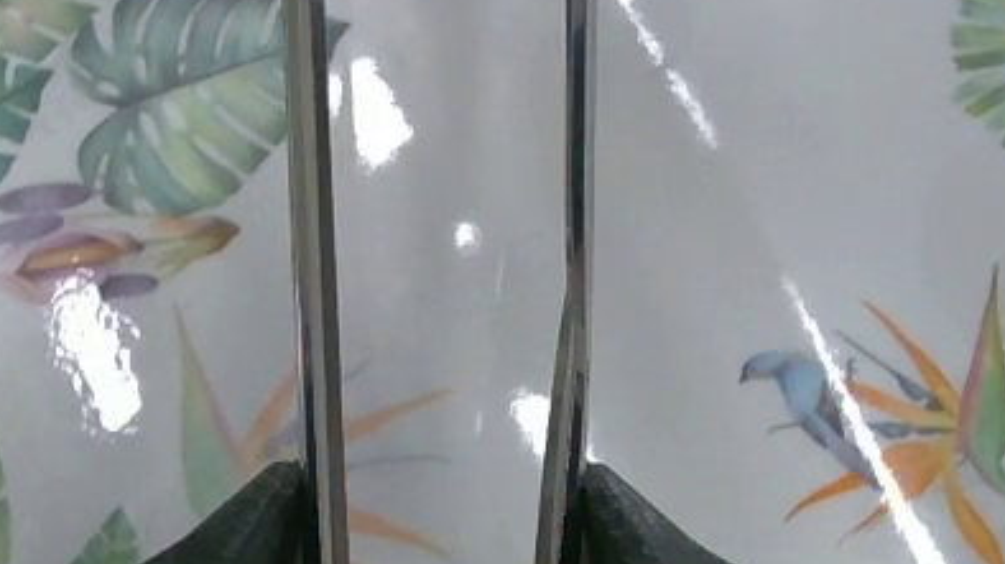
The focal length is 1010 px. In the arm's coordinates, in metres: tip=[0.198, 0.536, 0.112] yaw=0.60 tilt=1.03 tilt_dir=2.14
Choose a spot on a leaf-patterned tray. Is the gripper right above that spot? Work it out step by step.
Leaf-patterned tray: at (916, 317)
Spot straight below the gripper: (425, 496)
Error right in the picture ≈ 0.119 m
Error up in the picture ≈ 0.042 m
Picture right, in the arm's axes = (cos(yaw), sin(yaw)) = (cos(0.60), sin(0.60)) = (0.825, 0.565)
Picture up, in the arm's axes = (-sin(yaw), cos(yaw)) = (-0.565, 0.825)
Move = error right × picture right + error up × picture up = 0.119 × (0.825, 0.565) + 0.042 × (-0.565, 0.825) = (0.074, 0.102) m
New position = tip + move = (0.198, 0.536) + (0.074, 0.102) = (0.272, 0.638) m
Length of the move = √(0.074² + 0.102²) = 0.126 m
Lined up (within 0.02 m)? 0.126 ≥ 0.02, so no
